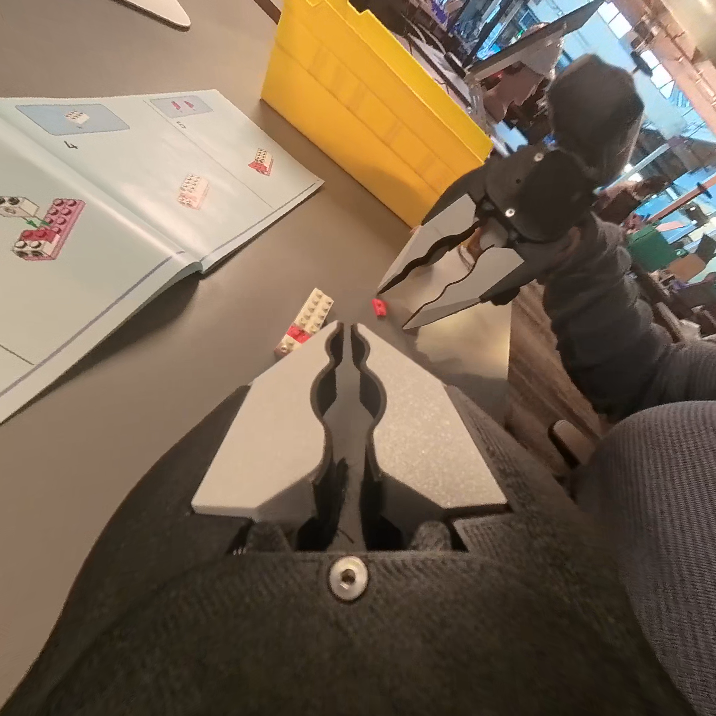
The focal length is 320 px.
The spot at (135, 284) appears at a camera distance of 14.2 cm.
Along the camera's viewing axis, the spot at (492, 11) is 430.2 cm out.
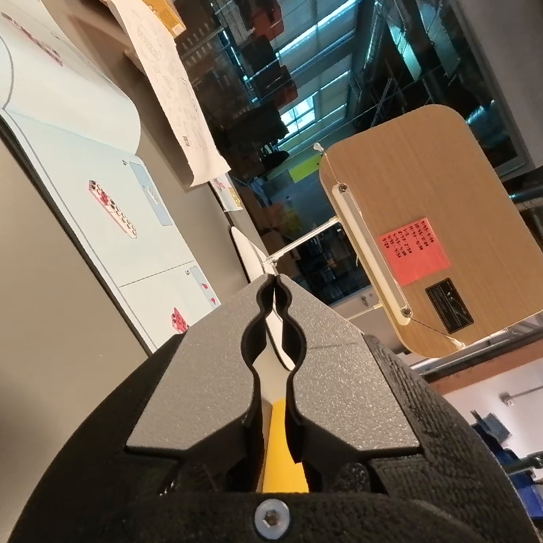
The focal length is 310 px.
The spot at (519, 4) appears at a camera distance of 240.5 cm.
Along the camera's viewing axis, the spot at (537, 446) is 412.3 cm out.
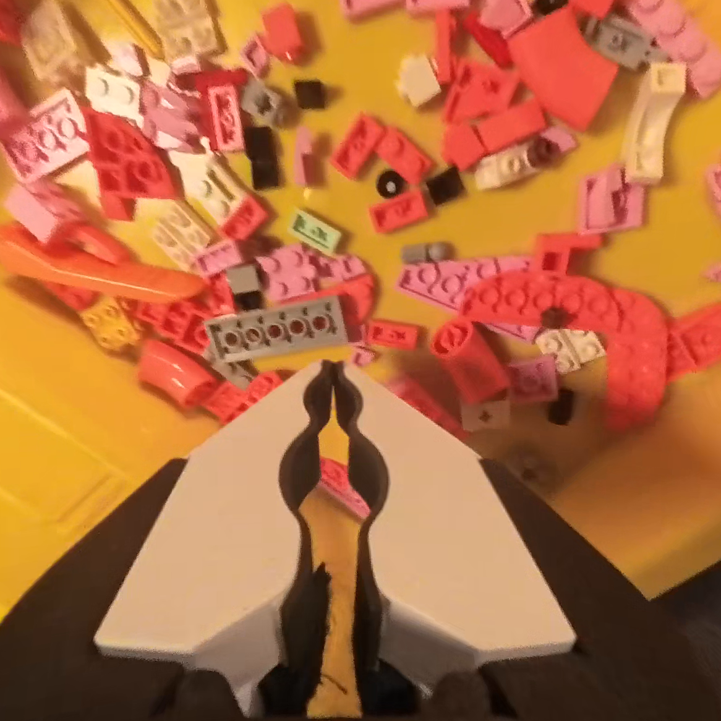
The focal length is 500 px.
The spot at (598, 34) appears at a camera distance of 14.1 cm.
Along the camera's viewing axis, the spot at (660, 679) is 5.8 cm out.
